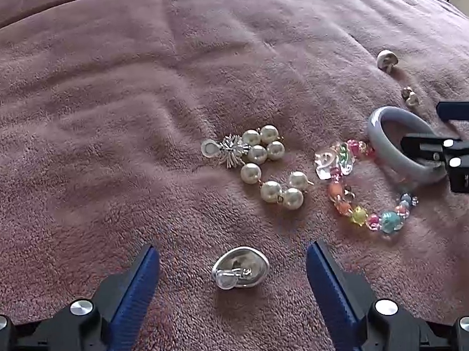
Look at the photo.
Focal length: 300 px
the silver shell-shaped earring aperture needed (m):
0.027
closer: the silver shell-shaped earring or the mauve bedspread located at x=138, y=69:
silver shell-shaped earring
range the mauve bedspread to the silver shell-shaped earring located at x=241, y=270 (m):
0.175
